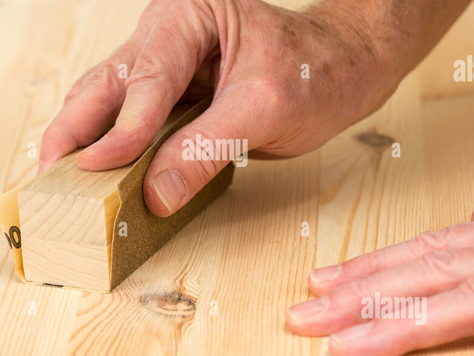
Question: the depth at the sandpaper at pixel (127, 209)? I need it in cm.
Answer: I'd say 68.6 centimeters.

